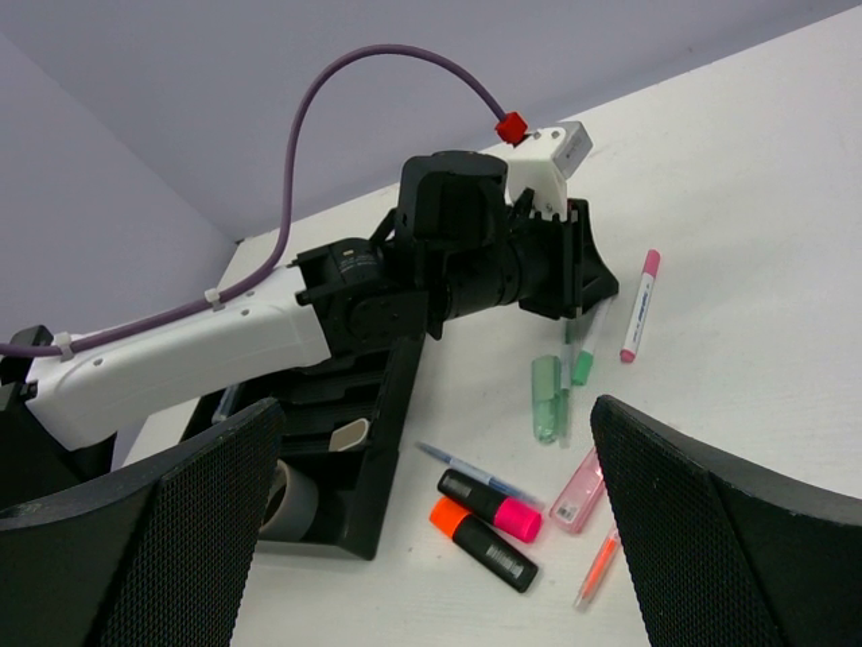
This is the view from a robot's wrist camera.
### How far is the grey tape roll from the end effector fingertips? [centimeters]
43.3 cm

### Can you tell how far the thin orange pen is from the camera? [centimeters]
38.0 cm

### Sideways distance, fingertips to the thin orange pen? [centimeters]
right: 12.2 cm

